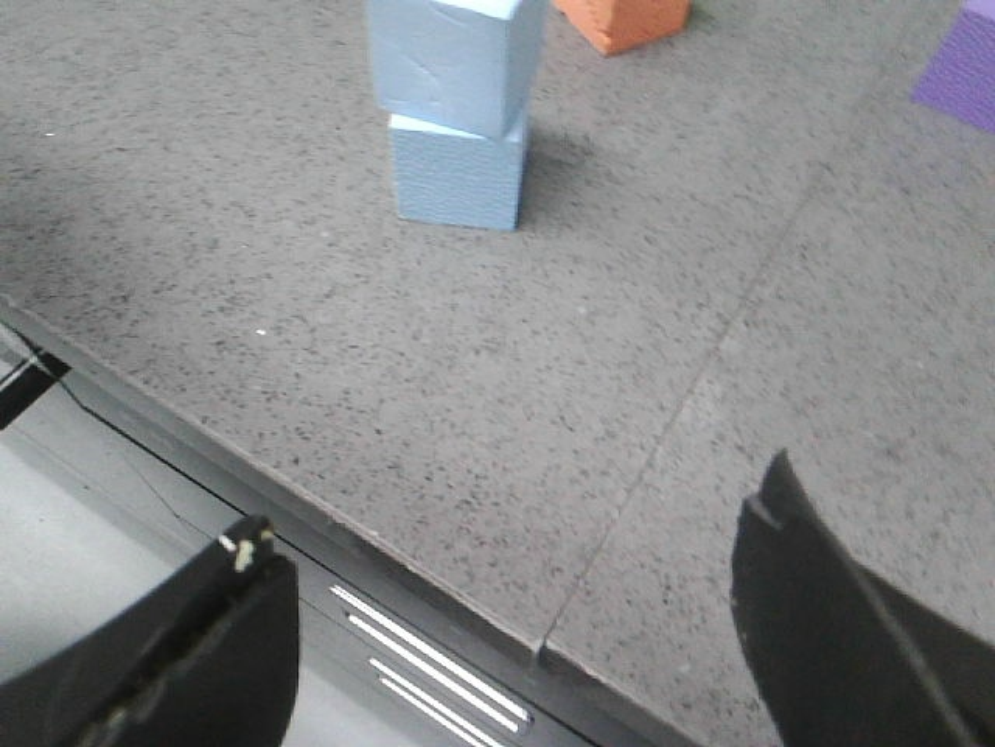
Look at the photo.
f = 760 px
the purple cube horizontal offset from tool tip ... right by 25.3cm
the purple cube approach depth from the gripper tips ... 36.1cm
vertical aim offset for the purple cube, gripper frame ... up by 6.0cm
